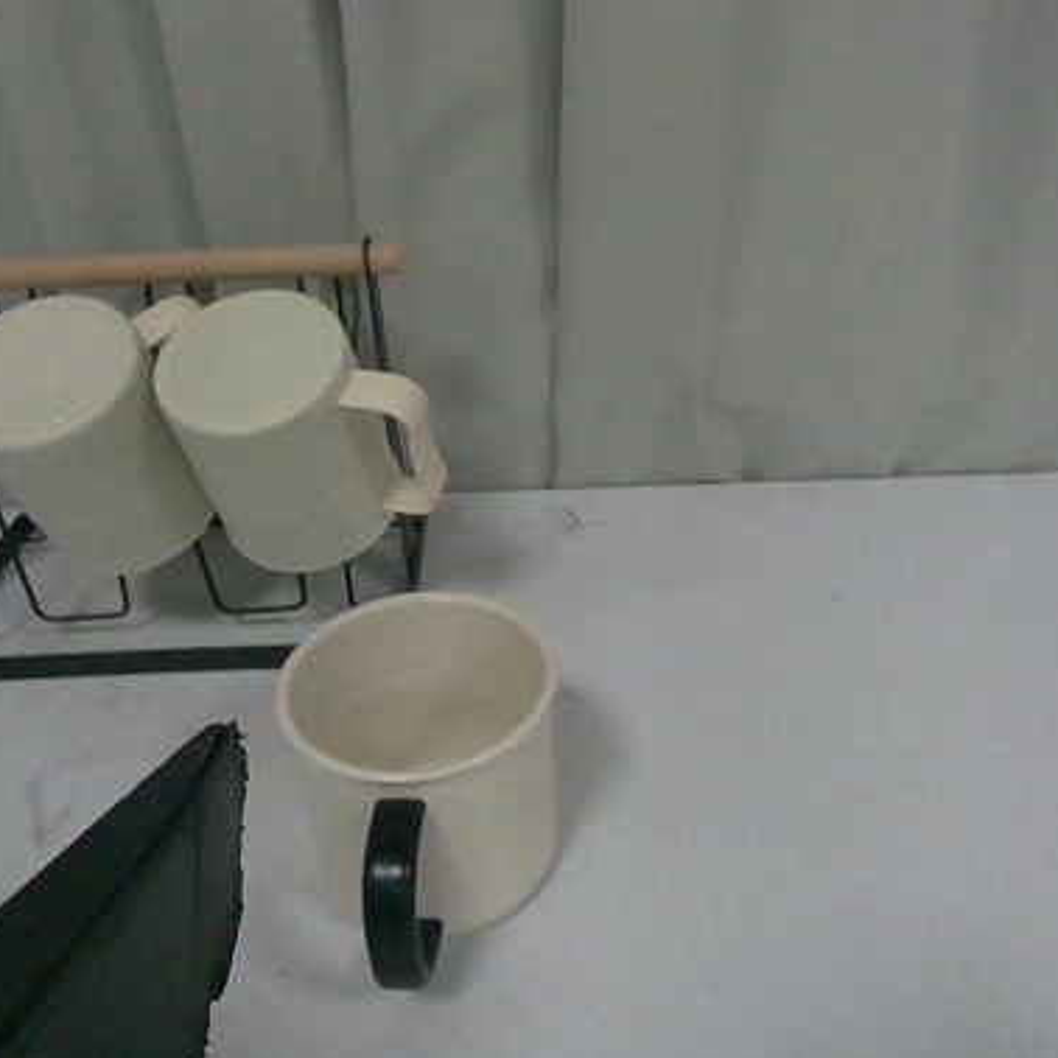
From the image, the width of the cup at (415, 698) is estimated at 83 mm.
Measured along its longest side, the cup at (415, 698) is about 119 mm.
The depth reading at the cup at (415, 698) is 447 mm.
